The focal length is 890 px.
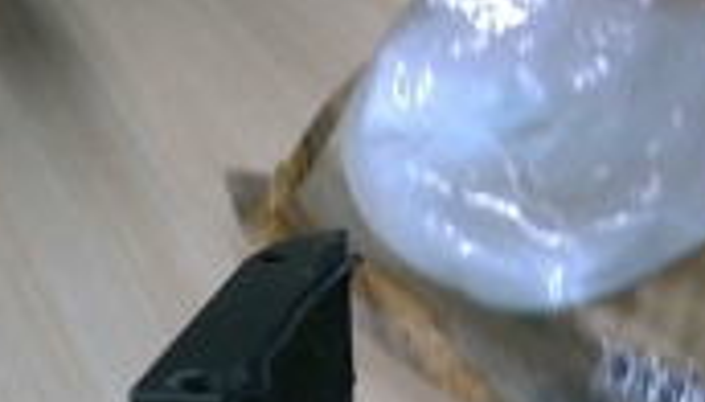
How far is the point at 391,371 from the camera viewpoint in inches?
7.68

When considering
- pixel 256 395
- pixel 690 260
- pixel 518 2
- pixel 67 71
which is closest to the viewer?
pixel 256 395

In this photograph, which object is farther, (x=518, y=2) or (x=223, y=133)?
(x=223, y=133)

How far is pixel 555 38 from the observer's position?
0.18 meters

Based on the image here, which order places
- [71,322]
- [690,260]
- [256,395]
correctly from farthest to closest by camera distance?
[71,322] → [690,260] → [256,395]

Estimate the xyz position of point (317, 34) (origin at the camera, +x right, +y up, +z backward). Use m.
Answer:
(-0.009, 0.047, -0.260)

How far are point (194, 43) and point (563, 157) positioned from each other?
0.457ft

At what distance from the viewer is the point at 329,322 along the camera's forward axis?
0.292 ft

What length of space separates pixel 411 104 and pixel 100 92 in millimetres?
120

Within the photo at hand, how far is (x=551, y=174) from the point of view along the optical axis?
0.564ft

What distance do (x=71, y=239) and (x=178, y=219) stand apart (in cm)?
3.0

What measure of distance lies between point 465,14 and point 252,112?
0.254 feet

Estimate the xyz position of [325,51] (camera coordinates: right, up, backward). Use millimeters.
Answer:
(-6, 42, -255)

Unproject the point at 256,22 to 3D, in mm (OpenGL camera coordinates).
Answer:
(-26, 52, -271)

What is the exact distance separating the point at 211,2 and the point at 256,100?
0.05m

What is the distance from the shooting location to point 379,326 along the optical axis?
0.20 meters

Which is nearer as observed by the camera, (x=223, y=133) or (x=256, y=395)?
(x=256, y=395)

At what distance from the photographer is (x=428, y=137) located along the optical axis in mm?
187

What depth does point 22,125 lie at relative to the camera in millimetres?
280

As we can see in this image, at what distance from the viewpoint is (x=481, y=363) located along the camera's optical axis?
0.578 feet

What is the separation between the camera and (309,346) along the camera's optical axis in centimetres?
8.3

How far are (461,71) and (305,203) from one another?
0.05 meters

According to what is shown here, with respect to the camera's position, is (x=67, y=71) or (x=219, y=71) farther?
(x=67, y=71)
